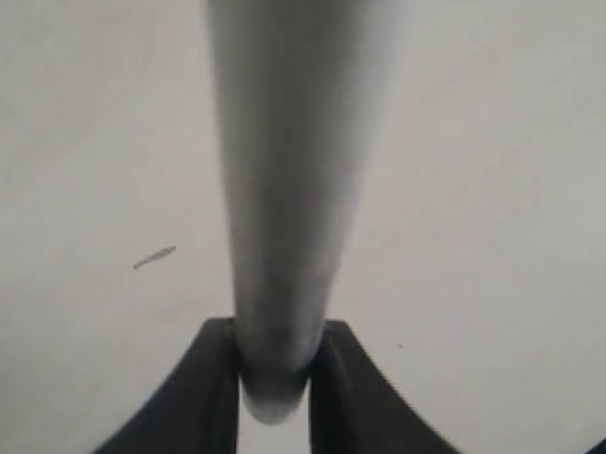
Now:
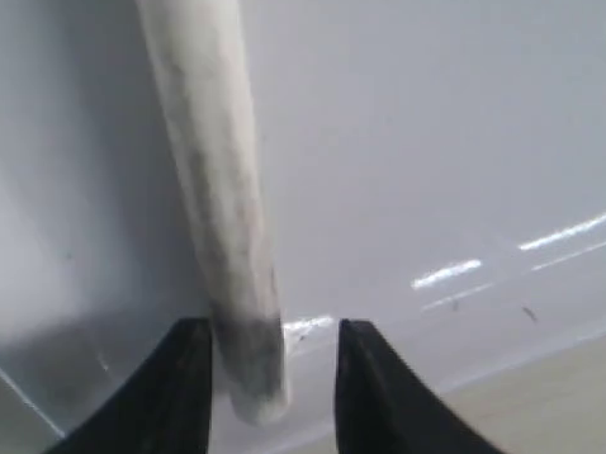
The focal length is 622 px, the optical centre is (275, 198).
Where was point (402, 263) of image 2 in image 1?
out of view
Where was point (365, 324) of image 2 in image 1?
on the gripper
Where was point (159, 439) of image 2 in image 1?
on the gripper
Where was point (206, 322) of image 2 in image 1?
on the gripper
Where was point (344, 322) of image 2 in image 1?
on the gripper
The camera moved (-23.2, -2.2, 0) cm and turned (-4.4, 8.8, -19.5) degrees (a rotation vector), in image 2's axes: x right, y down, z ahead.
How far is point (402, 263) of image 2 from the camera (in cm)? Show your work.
Match in image 1: out of view, so can't triangulate
Estimated depth ~ 14.4 cm
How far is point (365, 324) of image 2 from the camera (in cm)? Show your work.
Match in image 1: it moves with the camera, so can't triangulate
Estimated depth ~ 11.4 cm
